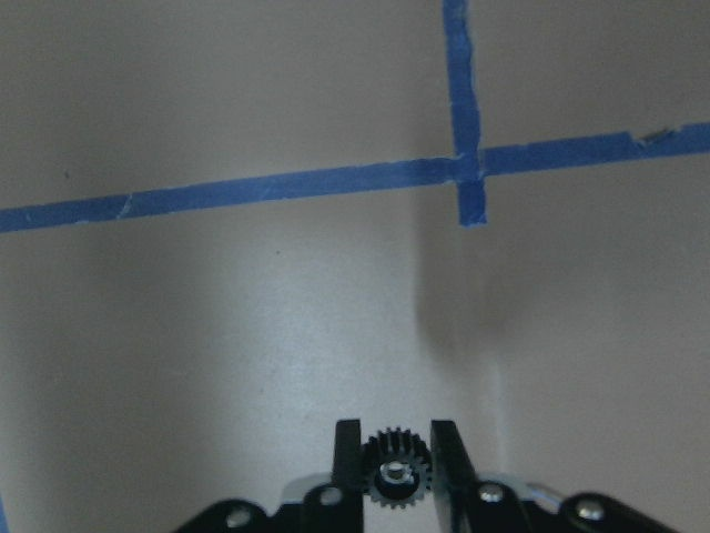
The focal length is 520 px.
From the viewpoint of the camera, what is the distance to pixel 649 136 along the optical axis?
176 millimetres

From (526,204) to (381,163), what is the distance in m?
0.055

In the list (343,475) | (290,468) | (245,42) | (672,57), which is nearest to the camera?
(343,475)

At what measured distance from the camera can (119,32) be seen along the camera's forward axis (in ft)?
0.664

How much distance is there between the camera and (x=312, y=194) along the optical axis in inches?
7.87

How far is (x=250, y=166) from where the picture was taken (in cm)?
20.2

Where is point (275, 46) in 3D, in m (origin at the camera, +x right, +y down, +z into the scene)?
(-0.030, -0.082, 0.193)

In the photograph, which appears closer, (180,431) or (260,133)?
(260,133)

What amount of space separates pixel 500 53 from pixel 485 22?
1.2cm

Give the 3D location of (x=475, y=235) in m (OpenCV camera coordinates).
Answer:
(0.044, -0.011, 0.192)

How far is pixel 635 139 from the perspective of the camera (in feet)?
0.580

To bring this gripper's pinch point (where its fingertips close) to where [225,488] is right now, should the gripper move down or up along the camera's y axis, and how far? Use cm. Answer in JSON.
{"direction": "down", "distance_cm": 4.1}

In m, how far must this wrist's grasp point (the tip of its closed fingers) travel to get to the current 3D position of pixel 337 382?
0.056

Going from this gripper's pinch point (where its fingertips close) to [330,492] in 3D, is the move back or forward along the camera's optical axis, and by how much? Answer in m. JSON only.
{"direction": "back", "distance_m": 0.045}

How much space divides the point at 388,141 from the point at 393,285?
55 millimetres

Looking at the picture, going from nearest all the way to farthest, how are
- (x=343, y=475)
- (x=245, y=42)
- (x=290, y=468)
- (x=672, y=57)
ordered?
(x=343, y=475) → (x=672, y=57) → (x=245, y=42) → (x=290, y=468)

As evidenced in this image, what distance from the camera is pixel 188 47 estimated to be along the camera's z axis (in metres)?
0.199

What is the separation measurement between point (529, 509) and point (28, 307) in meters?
0.224

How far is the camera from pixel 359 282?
0.664 feet

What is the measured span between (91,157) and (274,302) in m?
0.097

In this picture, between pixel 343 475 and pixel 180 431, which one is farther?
pixel 180 431

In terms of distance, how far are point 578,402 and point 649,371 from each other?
28 millimetres

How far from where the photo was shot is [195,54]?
0.652 ft

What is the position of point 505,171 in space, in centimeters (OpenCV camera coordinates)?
(5.3, -3.4, 18.6)

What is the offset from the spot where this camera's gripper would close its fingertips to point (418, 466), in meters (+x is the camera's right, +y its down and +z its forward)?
(0.003, -0.008, -0.032)

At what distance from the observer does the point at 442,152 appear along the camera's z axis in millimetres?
189

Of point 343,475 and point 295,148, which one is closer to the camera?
point 343,475
